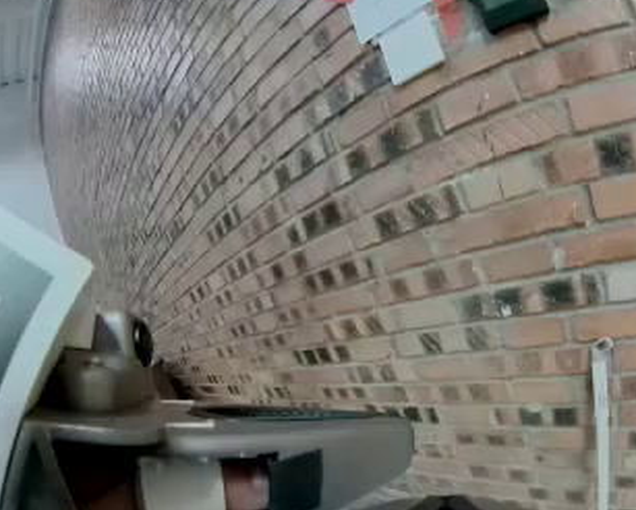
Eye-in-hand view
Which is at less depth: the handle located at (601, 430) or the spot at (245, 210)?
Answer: handle located at (601, 430)
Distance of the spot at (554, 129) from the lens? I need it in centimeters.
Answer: 34.1
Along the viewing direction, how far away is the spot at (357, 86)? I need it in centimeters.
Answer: 55.0
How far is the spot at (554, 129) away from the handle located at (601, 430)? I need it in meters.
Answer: 0.497
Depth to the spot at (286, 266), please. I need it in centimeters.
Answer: 81.3
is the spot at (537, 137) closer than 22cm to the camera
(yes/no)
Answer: no
